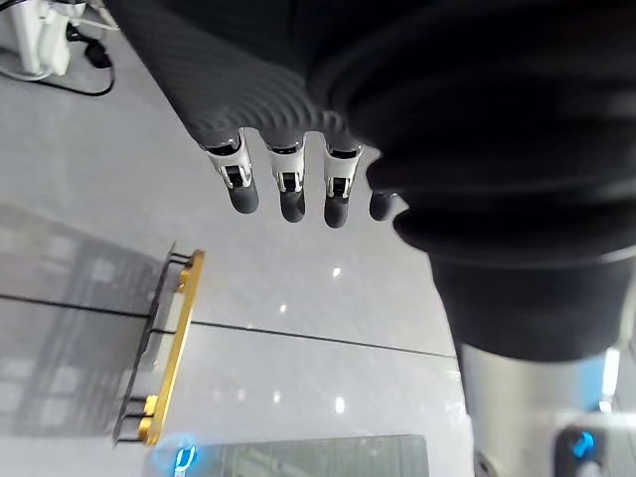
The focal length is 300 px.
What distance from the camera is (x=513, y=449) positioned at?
4.36 inches

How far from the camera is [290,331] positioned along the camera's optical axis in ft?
2.146

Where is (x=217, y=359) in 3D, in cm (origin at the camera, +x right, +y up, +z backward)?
(-19.5, -19.7, -54.4)

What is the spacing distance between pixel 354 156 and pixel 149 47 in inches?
3.64

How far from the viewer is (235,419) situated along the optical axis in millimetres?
532

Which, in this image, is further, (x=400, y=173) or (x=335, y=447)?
(x=335, y=447)

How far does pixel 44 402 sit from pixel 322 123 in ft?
1.751

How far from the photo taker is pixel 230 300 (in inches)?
23.26

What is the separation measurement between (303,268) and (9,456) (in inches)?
21.18

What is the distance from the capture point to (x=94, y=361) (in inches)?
17.47

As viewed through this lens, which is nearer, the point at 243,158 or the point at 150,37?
the point at 150,37

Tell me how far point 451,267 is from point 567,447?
94 millimetres

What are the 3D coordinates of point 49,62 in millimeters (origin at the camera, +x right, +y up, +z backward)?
(-478, 324, -515)

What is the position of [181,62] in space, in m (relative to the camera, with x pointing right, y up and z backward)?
(-0.035, 0.045, -0.072)

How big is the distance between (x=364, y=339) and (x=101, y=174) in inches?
25.78

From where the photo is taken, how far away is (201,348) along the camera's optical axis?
0.533 meters

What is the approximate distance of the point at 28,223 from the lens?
0.447 meters

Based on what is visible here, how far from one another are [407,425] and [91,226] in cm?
81.5

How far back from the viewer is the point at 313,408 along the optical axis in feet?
2.071

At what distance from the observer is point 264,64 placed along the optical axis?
0.228ft

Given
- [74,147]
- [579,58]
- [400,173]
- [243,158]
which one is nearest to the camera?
[579,58]

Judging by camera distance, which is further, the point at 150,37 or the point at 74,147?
the point at 74,147

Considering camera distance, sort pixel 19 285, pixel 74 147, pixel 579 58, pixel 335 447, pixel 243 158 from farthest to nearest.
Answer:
pixel 335 447 → pixel 74 147 → pixel 19 285 → pixel 243 158 → pixel 579 58
